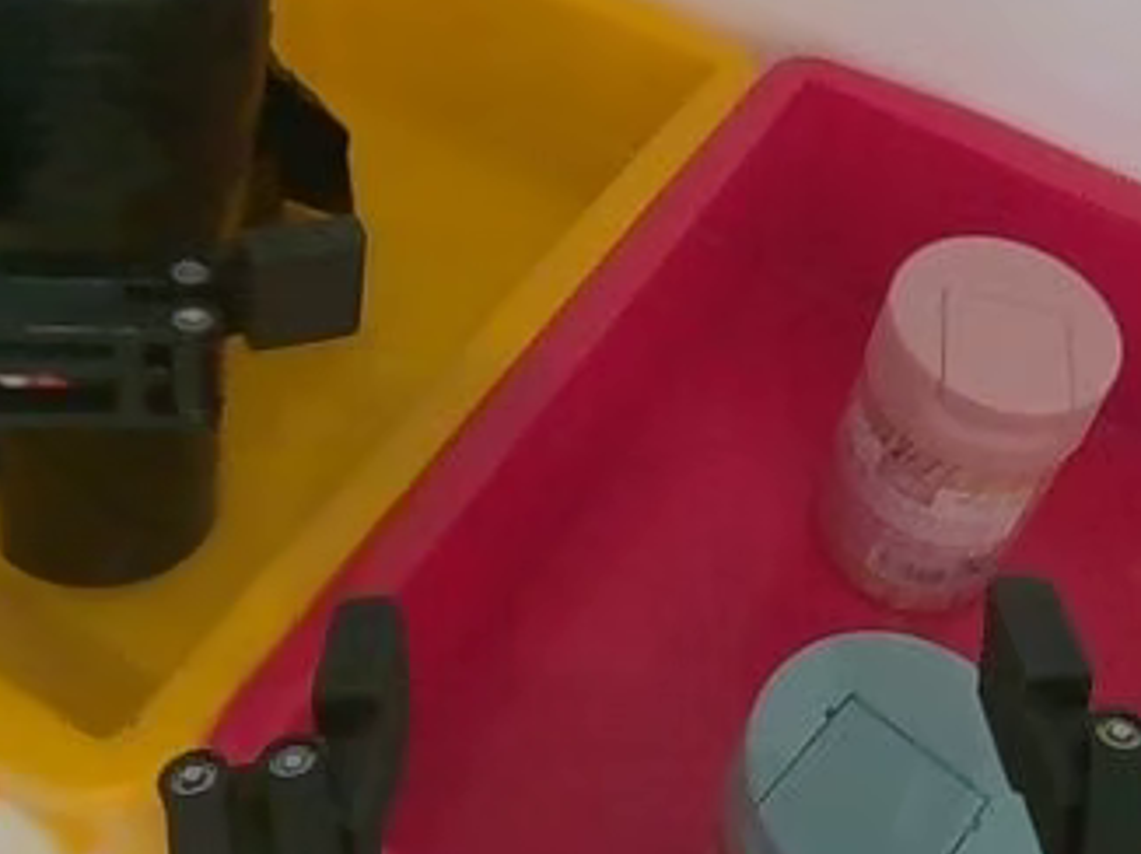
(1) how wide would u say the pink bottle near (967, 411) is
Give it in cm. No need to be exact.
Solution: About 5 cm.
(2) How long is the pink bottle near (967, 411), as best you can tell? Give it in cm. No need to be exact.
Solution: About 9 cm.
(3) Need depth of the pink bottle near (967, 411) from the camera. Give it in cm. No need to be exact.
Solution: Somewhere near 28 cm.
